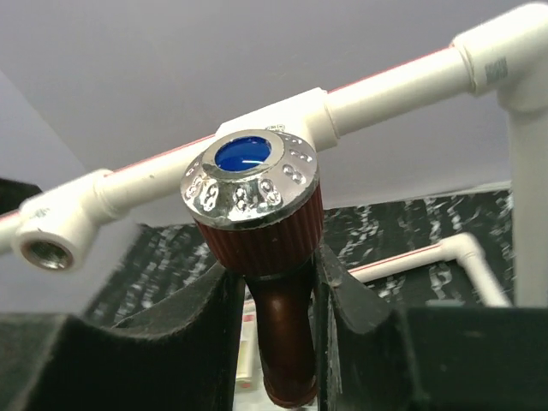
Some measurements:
Operator: I want to know how far the dark reddish-brown faucet is from the camera. No need to be exact.
Robot: 95 mm
Operator: Tell me the sideways distance I'd have to cover to line up with the dark reddish-brown faucet. No need to be exact.
Robot: left by 5 mm
